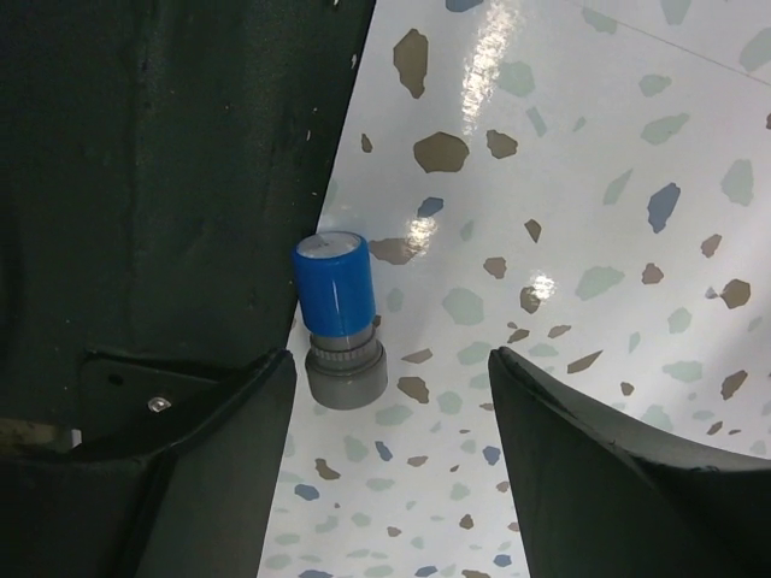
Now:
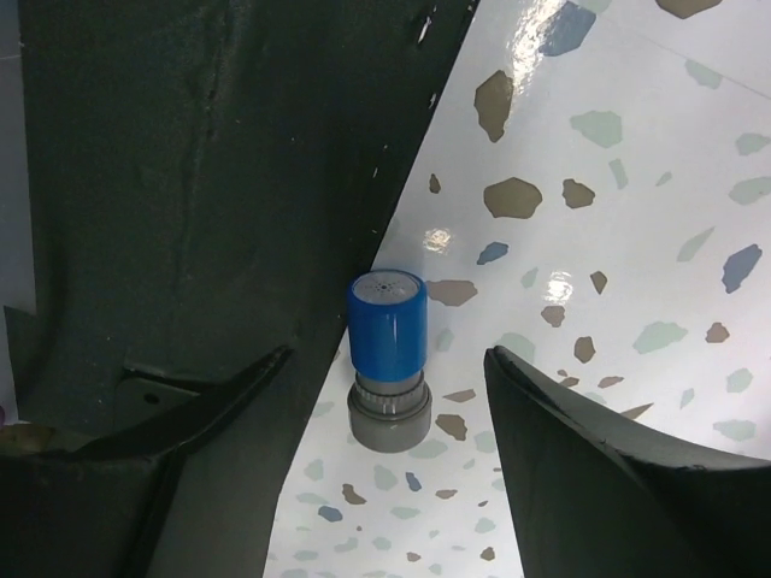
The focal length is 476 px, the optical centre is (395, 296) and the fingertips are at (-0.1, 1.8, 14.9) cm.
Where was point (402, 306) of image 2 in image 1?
[344, 258]
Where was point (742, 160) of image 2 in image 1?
[648, 102]
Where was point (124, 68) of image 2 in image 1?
[57, 45]
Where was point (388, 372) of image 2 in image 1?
[339, 327]
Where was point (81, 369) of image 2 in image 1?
[44, 354]
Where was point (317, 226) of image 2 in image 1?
[259, 193]
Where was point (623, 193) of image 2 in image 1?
[543, 140]
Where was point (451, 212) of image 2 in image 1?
[385, 170]
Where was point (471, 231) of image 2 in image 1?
[406, 188]
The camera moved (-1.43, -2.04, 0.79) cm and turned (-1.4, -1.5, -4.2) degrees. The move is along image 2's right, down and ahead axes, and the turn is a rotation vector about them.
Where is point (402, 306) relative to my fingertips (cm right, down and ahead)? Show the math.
Same point in image 1: (344, 258)
Lens distortion: small
Corrected for the turn = (344, 258) rotated by (1.4, 1.5, 4.2) degrees = (360, 243)
Disparity in y = 243 - 306 = -63 px
Pixels from centre = 243 - 296 = -53 px
Depth = (focal length * move down - pixels from centre * move ahead) / disparity = (476 * (-2.04) - (-53) * 0.79) / (-63) = (-971.04 - (-41.87)) / (-63) = -929.17 / (-63) = 14.7 cm
Right of the camera = (x - centre x) * depth / focal length = (402 - 395) * 14.7 / 476 = 0.2 cm
Down from the camera = (y - centre y) * depth / focal length = (306 - 296) * 14.7 / 476 = 0.3 cm
From the fingertips = (right, down, depth) - fingertips = (0.2, 0.3, 14.7) - (-0.1, 1.8, 14.9) = (0.3, -1.5, -0.2) cm
Would closing now pinch that exact spot? maybe
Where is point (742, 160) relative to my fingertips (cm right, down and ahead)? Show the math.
Same point in image 1: (648, 102)
Lens distortion: small
Corrected for the turn = (648, 102) rotated by (1.4, 1.5, 4.2) degrees = (681, 105)
Disparity in x = 681 - 742 = -61 px
Pixels from centre = 681 - 395 = 286 px
Depth = (focal length * move right - pixels from centre * move ahead) / disparity = (476 * (-1.43) - 286 * 0.79) / (-61) = (-680.68 - 225.94) / (-61) = -906.62 / (-61) = 14.9 cm
Right of the camera ≈ 11.1 cm
Down from the camera ≈ -4.3 cm
From the fingertips = (right, down, depth) - fingertips = (11.1, -4.3, 14.9) - (-0.1, 1.8, 14.9) = (11.2, -6.1, 0.0) cm
Would closing now pinch that exact spot? no
